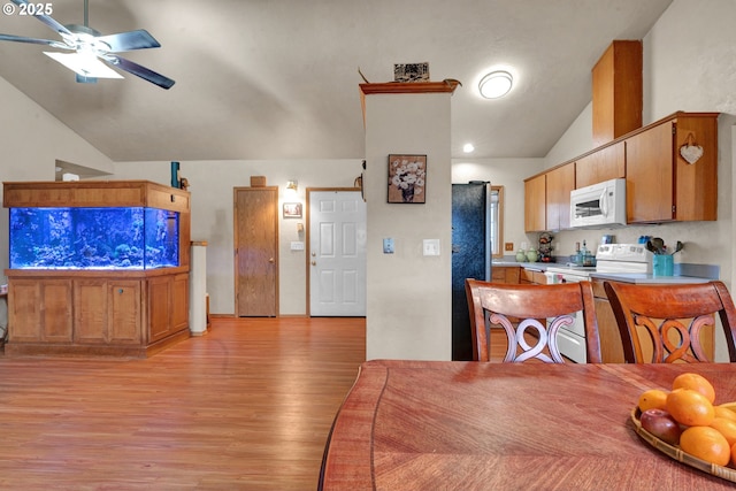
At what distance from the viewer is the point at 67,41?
2.68 m

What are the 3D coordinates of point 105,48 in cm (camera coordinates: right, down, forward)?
(-198, -149, 275)

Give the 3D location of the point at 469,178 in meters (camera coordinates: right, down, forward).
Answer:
(1.50, -0.99, 5.38)

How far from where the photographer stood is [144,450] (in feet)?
6.64

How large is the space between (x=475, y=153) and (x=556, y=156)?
3.52 feet

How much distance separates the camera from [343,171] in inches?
218

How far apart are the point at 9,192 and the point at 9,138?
84 centimetres

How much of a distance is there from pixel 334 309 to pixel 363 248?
3.37 ft

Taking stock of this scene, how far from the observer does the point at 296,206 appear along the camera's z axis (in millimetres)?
5520

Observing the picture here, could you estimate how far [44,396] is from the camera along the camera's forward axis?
2729 millimetres

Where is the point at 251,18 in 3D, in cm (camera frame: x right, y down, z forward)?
(-112, -217, 348)

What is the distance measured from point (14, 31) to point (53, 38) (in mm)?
316

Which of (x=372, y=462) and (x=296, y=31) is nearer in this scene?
(x=372, y=462)

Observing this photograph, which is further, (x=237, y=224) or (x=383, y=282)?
(x=237, y=224)

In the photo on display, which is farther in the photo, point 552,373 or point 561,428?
point 552,373

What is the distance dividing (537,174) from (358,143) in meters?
2.48

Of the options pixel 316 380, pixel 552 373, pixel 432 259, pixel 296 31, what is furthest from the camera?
pixel 296 31

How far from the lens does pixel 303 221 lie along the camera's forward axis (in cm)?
554

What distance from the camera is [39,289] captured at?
368 cm

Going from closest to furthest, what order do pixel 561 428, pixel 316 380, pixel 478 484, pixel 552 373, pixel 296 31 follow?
pixel 478 484 → pixel 561 428 → pixel 552 373 → pixel 316 380 → pixel 296 31

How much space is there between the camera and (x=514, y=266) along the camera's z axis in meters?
4.81

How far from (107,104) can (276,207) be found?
2.41 m

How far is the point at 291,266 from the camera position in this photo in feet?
18.2
